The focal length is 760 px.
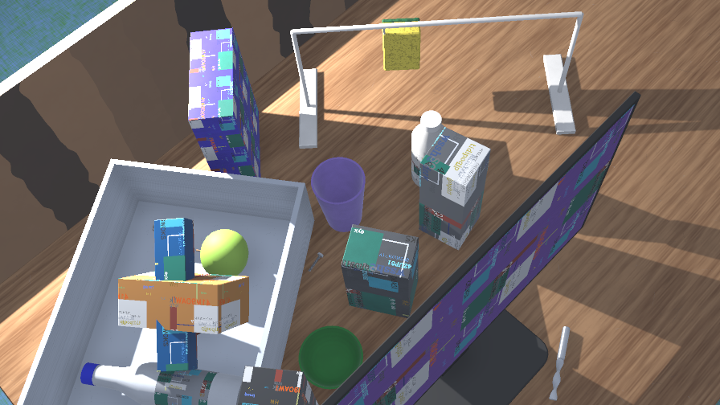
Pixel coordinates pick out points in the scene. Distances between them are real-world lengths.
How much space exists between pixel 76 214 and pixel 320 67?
0.512 metres

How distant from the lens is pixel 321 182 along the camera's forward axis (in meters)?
1.149

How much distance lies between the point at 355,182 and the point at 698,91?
610mm

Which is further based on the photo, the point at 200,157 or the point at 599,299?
the point at 200,157

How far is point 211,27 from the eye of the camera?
1.324 meters

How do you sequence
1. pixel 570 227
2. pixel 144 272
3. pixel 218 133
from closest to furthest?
pixel 570 227 → pixel 218 133 → pixel 144 272

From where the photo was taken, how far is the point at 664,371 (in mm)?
1063

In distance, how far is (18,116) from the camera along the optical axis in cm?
113.6

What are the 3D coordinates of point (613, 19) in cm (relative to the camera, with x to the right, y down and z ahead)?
(45.5, -32.8, 136.4)

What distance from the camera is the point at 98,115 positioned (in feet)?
4.122

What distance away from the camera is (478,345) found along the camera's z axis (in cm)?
108.6

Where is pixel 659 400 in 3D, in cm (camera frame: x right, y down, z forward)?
(41.1, 27.2, 104.4)

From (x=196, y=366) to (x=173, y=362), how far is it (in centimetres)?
3.7

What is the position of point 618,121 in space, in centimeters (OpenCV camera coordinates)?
(27.5, -8.6, 80.9)

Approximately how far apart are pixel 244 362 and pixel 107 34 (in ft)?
1.766

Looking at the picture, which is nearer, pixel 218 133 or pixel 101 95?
pixel 218 133

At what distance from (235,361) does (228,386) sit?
8.0cm

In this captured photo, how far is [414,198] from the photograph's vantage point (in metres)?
1.217

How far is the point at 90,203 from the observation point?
1383 millimetres

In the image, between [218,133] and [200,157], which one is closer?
[218,133]

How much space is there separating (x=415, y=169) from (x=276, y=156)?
0.243 metres

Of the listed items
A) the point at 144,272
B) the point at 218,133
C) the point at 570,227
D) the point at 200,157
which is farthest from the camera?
the point at 200,157

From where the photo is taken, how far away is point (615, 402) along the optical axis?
104.7 centimetres
